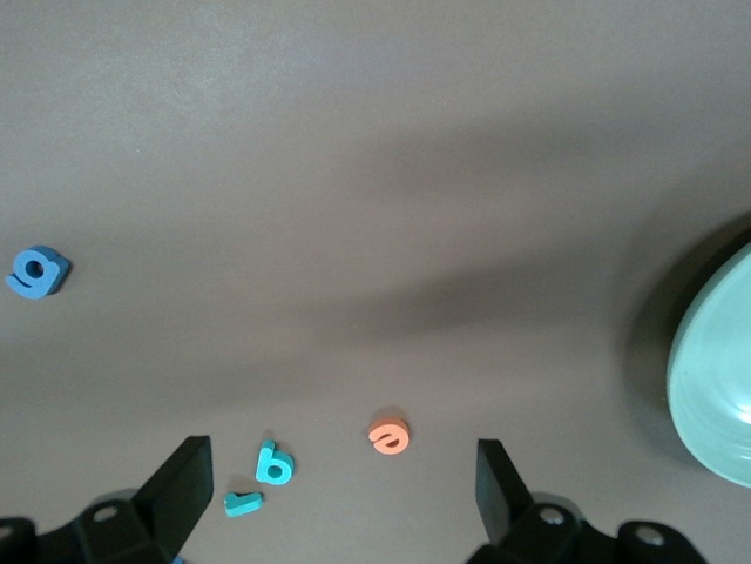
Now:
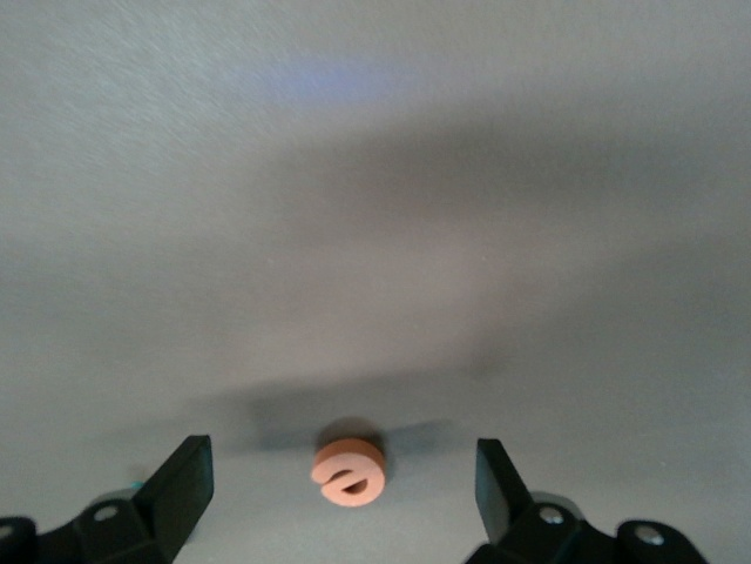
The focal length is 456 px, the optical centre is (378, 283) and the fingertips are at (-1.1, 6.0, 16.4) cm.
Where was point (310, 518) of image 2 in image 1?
[363, 461]
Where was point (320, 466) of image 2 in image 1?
[373, 432]
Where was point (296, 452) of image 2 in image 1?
[357, 419]
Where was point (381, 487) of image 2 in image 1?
[407, 443]
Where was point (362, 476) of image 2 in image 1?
[396, 437]
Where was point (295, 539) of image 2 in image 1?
[353, 474]
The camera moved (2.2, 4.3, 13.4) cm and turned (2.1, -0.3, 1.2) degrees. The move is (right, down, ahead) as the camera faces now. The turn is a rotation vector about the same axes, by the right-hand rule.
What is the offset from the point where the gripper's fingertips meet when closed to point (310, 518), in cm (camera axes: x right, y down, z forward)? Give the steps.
Match in image 1: (363, 461)
Lens distortion: small
With the camera's turn undone = (363, 461) rotated by (-2.1, 0.3, -1.2) degrees = (369, 481)
Disparity in x = 369 - 310 = 59 px
Pixels from centre = 369 - 378 = -9 px
Depth = (focal length × move right - pixels from centre × move ahead) / disparity = (456 × 2.2 - (-9) × 13.4) / 59 = (1003.2 - (-120.6)) / 59 = 1123.8 / 59 = 19.0 cm
Right of the camera = (x - centre x) × depth / focal length = (310 - 378) × 19.0 / 456 = -2.8 cm
Down from the camera = (y - centre y) × depth / focal length = (518 - 283) × 19.0 / 456 = 9.8 cm
Offset = (right, down, depth) - fingertips = (-2.8, 9.8, 19.0) - (-1.1, 6.0, 16.4) = (-1.7, 3.8, 2.6) cm
Between the fingers? no
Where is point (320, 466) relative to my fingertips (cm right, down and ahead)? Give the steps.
Match in image 1: (373, 432)
Lens distortion: small
With the camera's turn undone = (373, 432) rotated by (-2.1, 0.3, -1.2) degrees = (379, 451)
Disparity in x = 379 - 320 = 59 px
Pixels from centre = 379 - 378 = 1 px
Depth = (focal length × move right - pixels from centre × move ahead) / disparity = (456 × 2.2 - 1 × 13.4) / 59 = (1003.2 - 13.4) / 59 = 989.8 / 59 = 16.8 cm
Right of the camera = (x - centre x) × depth / focal length = (320 - 378) × 16.8 / 456 = -2.1 cm
Down from the camera = (y - centre y) × depth / focal length = (466 - 283) × 16.8 / 456 = 6.7 cm
Offset = (right, down, depth) - fingertips = (-2.1, 6.7, 16.8) - (-1.1, 6.0, 16.4) = (-1.0, 0.7, 0.4) cm
Between the fingers? yes
